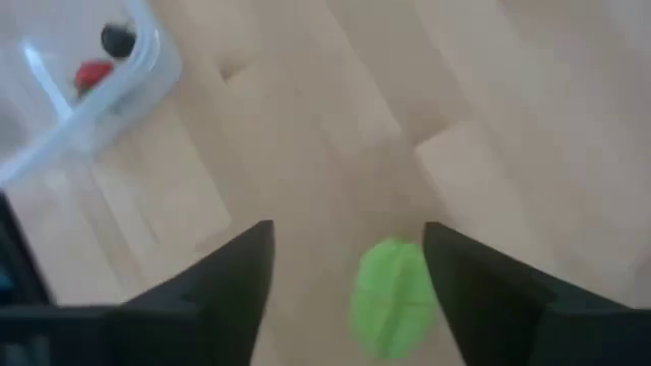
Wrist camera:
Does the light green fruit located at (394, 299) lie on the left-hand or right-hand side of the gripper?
From what I can see, right.

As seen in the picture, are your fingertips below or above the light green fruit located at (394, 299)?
The fingertips appear above the light green fruit located at (394, 299) in the picture.

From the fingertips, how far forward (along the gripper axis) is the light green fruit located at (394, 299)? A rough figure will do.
I'd say 0.06 m.

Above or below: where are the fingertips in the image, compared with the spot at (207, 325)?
In the image, the fingertips are above the spot at (207, 325).

